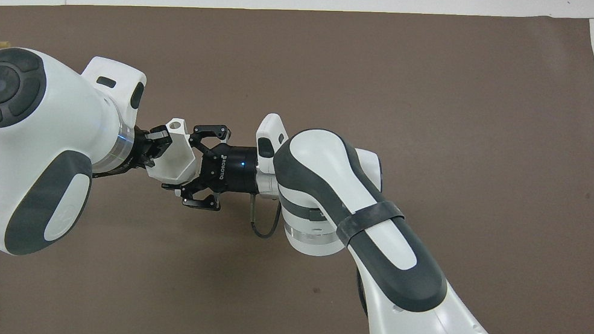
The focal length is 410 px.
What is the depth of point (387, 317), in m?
0.387
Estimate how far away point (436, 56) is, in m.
0.881
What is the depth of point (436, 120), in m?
0.874
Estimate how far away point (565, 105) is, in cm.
87.8
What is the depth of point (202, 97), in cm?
87.3
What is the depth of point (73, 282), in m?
0.836
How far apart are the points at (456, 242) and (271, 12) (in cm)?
62.0
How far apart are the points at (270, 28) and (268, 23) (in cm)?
1.0
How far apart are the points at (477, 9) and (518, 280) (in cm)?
58.1
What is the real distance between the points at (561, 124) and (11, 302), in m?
1.202
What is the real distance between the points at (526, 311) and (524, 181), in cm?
26.7
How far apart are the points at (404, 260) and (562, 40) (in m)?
0.825
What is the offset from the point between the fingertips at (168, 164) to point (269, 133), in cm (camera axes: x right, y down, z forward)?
16.7, -3.3, -12.3
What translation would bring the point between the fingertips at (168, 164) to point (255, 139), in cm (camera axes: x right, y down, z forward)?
15.5, -6.5, 15.7
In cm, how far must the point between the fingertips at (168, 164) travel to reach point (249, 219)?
23.2
